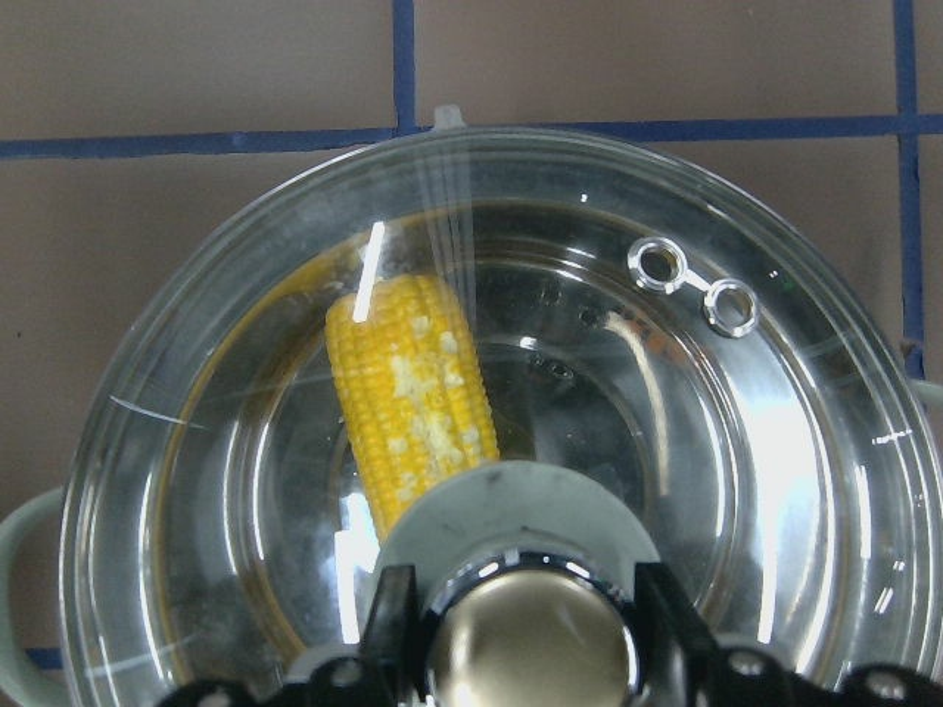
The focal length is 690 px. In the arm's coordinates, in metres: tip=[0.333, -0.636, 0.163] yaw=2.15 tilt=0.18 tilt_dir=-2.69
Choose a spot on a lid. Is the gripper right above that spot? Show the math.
Lid: at (765, 442)
Where the gripper would land: (524, 600)
Gap right in the picture: about 0.092 m
Gap up in the picture: about 0.031 m
Picture right, in the arm's axes = (cos(yaw), sin(yaw)) = (cos(2.15), sin(2.15)) = (-0.547, 0.837)
Picture up, in the arm's axes = (-sin(yaw), cos(yaw)) = (-0.837, -0.547)
Move = gap right * picture right + gap up * picture up = 0.092 * (-0.547, 0.837) + 0.031 * (-0.837, -0.547) = (-0.076, 0.060) m
New position = tip + move = (0.333, -0.636) + (-0.076, 0.060) = (0.257, -0.576) m
Distance to move = sqrt((-0.076)^2 + 0.060^2) = 0.097 m
Lined up (within 0.02 m)? 0.097 >= 0.02, so no
